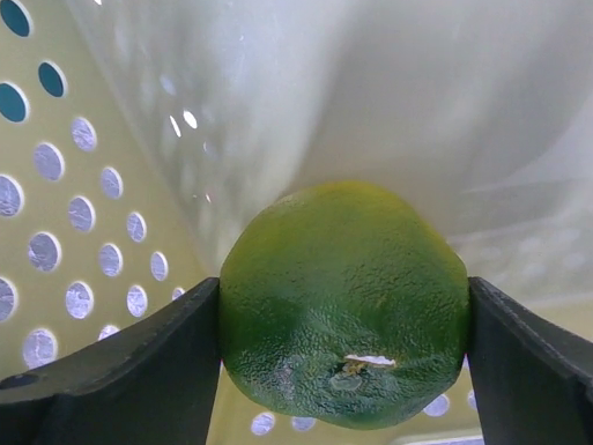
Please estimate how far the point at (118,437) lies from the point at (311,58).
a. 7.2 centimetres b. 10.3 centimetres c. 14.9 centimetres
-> b
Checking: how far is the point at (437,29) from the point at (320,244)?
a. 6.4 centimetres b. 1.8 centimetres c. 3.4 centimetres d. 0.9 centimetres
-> a
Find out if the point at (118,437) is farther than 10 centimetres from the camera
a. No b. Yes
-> a
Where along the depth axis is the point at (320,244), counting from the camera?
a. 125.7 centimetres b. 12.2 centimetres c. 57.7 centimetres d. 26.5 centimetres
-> b
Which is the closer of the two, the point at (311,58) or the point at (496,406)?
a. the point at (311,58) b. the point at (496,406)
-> b
